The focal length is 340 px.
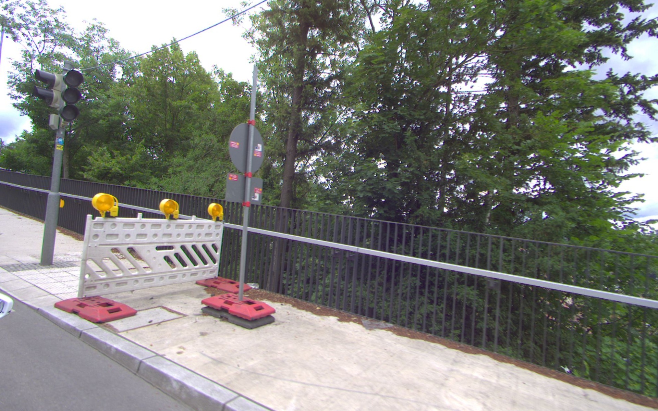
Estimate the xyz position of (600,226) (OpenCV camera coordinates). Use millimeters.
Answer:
(5241, 214, 6555)

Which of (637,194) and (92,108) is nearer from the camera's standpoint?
(637,194)

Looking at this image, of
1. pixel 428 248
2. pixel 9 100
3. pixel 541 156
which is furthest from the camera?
pixel 9 100

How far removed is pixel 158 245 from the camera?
190 inches

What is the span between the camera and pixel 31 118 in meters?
20.0

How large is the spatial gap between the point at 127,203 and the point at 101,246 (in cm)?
439

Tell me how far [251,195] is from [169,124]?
15397 millimetres

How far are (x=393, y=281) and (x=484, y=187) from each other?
2.76 m

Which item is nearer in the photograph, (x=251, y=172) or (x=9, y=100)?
(x=251, y=172)

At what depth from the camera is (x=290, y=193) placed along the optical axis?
9.73 metres

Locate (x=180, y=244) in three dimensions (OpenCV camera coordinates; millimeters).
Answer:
(-2249, 428, 5053)

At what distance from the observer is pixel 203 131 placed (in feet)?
45.6

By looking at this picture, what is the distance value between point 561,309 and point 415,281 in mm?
4205

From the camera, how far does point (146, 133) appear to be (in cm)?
2039

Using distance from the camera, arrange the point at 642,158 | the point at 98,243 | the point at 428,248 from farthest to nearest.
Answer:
the point at 642,158 → the point at 428,248 → the point at 98,243

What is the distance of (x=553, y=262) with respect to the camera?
213 inches

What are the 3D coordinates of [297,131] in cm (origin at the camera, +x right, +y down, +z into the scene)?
(-91, -225, 943)

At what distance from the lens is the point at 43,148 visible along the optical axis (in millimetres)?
20127

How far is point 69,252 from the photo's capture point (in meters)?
7.05

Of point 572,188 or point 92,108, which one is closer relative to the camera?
point 572,188

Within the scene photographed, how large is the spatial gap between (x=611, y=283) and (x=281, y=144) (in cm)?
861

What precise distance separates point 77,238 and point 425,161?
861 cm

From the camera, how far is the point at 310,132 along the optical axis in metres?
9.43
